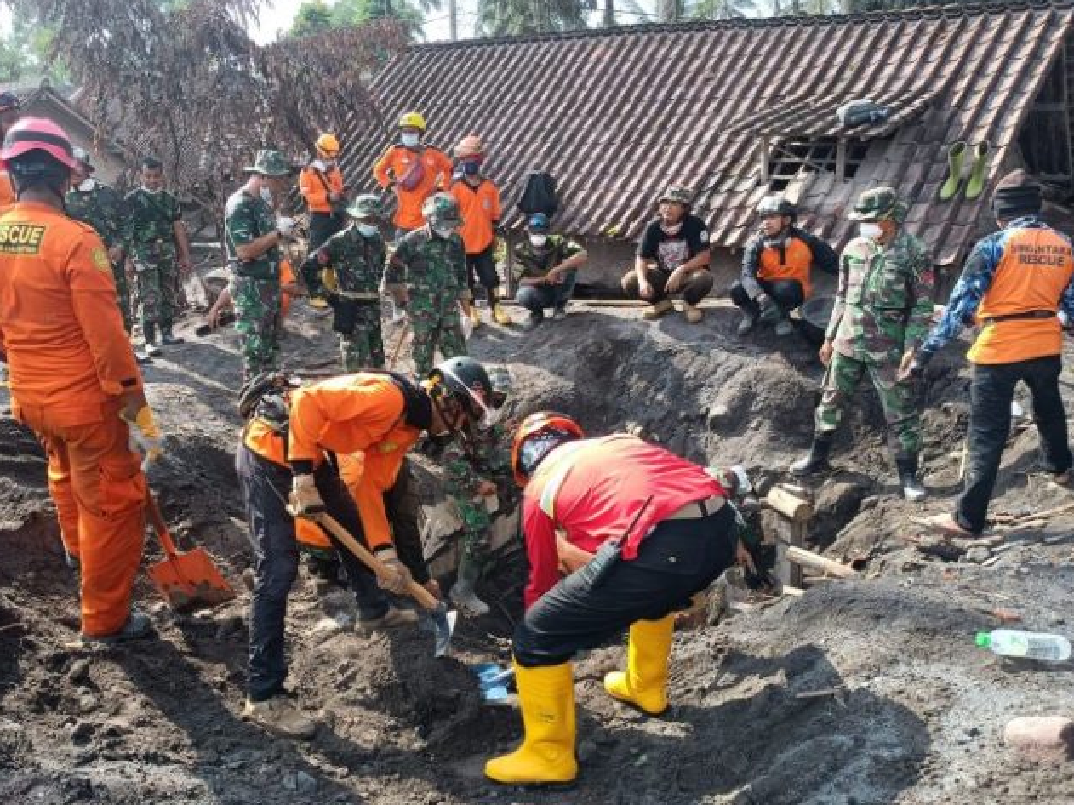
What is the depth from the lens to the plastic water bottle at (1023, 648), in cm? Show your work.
Edges: (975, 640), (1072, 650)
Physical size across the view ≈ 39.1 cm
Apparent size = √((1072 - 975)² + (650 - 640)²) = 98 px
Focal length ≈ 990 px
Depth = focal length × physical size / apparent size = 990 × 39.1 / 98 = 395.0 cm
